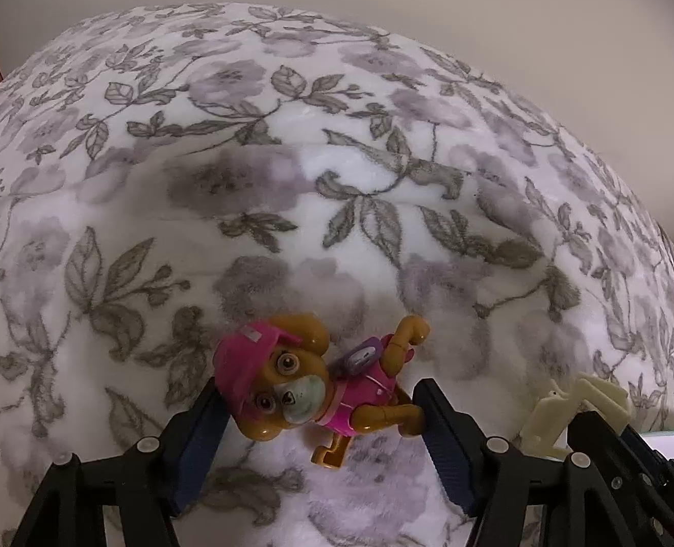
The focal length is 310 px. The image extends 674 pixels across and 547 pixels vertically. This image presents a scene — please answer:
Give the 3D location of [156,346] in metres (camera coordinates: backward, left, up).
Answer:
(-0.118, 0.079, -0.031)

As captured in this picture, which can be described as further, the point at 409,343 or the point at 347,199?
the point at 347,199

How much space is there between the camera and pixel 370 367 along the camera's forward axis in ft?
0.352

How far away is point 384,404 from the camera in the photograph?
106mm

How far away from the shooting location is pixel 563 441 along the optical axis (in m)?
0.129

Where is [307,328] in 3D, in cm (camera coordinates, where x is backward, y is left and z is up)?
(-10.9, 1.0, -1.9)

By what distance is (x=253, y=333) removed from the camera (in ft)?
0.326

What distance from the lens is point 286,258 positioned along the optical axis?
5.73 inches

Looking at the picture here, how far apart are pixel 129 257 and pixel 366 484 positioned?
0.154 metres

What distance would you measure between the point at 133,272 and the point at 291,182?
0.307ft

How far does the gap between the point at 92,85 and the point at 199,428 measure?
0.319m

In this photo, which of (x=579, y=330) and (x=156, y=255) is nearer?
(x=156, y=255)

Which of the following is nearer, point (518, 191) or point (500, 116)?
point (518, 191)

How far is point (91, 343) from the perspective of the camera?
11.2 cm

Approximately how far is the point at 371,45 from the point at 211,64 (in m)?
0.155

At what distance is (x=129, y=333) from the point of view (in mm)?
118

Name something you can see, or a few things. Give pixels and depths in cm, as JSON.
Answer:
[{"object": "floral blanket", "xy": [321, 181], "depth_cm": 16.4}]

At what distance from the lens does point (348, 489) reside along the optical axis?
0.108 meters
